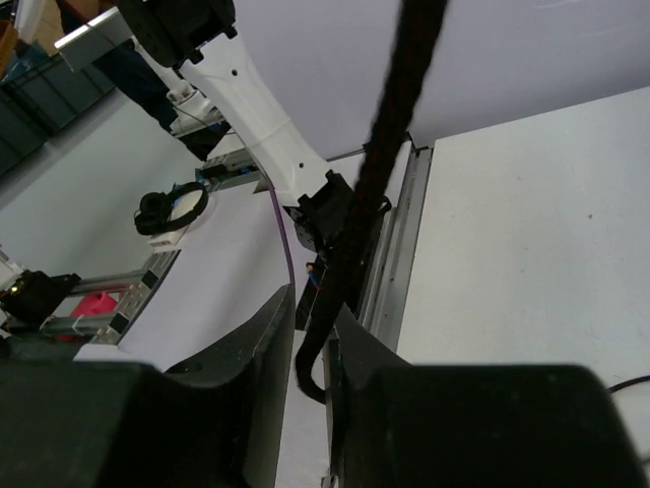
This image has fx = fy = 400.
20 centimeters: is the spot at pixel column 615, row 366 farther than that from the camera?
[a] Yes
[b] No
[a] Yes
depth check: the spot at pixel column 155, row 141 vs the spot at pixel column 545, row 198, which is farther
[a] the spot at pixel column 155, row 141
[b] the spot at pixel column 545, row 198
[a] the spot at pixel column 155, row 141
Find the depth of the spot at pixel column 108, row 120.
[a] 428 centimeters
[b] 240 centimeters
[b] 240 centimeters
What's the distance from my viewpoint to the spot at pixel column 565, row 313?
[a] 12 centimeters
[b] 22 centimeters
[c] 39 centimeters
[c] 39 centimeters
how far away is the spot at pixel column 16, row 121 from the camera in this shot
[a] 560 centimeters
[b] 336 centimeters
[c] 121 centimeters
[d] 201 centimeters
[d] 201 centimeters
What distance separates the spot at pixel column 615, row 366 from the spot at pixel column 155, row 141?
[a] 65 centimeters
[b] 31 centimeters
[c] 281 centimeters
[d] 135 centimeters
[c] 281 centimeters
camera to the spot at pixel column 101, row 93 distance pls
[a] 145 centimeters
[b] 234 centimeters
[b] 234 centimeters
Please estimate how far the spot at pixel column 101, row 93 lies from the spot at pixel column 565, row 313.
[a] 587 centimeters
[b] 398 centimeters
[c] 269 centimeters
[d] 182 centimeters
[c] 269 centimeters
